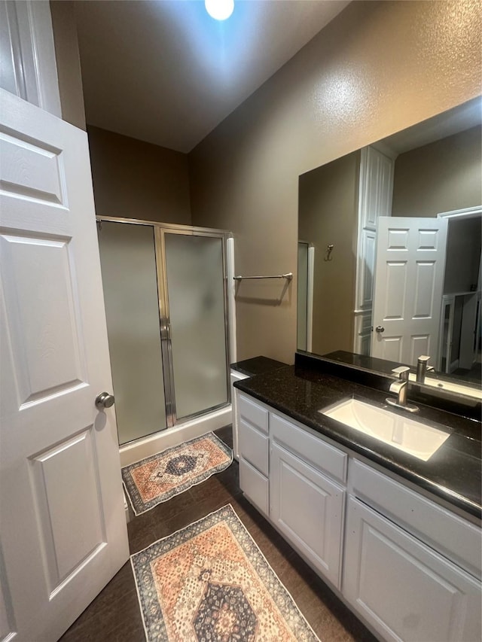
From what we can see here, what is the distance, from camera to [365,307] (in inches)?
57.2

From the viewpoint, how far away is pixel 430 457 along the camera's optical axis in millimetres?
862

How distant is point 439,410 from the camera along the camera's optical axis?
1156 mm

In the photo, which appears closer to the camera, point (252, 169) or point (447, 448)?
point (447, 448)

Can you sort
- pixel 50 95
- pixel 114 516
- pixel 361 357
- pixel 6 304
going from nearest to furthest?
pixel 6 304, pixel 50 95, pixel 114 516, pixel 361 357

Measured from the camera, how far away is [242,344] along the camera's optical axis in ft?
8.00

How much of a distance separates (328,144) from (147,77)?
51.4 inches

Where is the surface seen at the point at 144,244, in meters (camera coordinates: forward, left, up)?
(2.00, 0.75, 0.59)

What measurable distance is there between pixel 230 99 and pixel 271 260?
1.26 m

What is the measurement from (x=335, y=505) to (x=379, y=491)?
0.25 meters

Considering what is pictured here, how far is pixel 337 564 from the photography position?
1.07 m

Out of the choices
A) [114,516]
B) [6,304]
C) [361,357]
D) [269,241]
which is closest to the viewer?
[6,304]

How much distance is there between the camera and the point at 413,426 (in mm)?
1114

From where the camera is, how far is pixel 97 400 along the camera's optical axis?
111 centimetres

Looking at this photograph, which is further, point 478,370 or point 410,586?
point 478,370

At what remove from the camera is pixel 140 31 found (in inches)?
55.6

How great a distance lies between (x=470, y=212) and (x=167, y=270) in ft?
6.20

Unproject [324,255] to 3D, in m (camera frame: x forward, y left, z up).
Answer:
(1.64, -0.53, 0.42)

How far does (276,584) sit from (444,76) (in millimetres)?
2336

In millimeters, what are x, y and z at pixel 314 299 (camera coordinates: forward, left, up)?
(1737, -495, 147)

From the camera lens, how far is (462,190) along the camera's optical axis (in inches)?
42.6

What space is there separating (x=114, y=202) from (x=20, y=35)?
1.50 metres

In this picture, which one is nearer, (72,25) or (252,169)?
(72,25)
